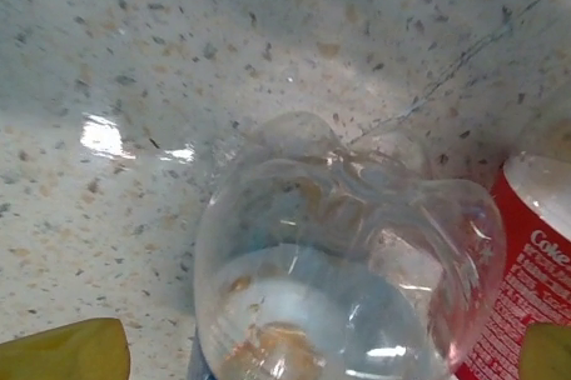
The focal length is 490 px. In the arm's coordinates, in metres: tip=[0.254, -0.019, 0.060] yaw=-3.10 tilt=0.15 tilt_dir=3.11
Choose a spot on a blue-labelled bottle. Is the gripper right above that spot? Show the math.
Blue-labelled bottle: pixel (322, 344)
Where the gripper would land: (298, 219)
Gap right in the image ≈ 0.001 m
Gap up in the image ≈ -0.008 m
Image right, in the arm's axes = (cos(yaw), sin(yaw)) = (cos(-3.10), sin(-3.10)) = (-0.999, -0.042)
Image up, in the arm's axes = (-sin(yaw), cos(yaw)) = (0.042, -0.999)
Move = gap right × image right + gap up × image up = 0.001 × (-0.999, -0.042) + (-0.008) × (0.042, -0.999) = (-0.001, 0.008) m
New position = tip + move = (0.254, -0.019) + (-0.001, 0.008) = (0.253, -0.011) m
Distance to move = √((-0.001)² + 0.008²) = 0.008 m
Lined up (within 0.02 m)? 0.008 < 0.02, so yes
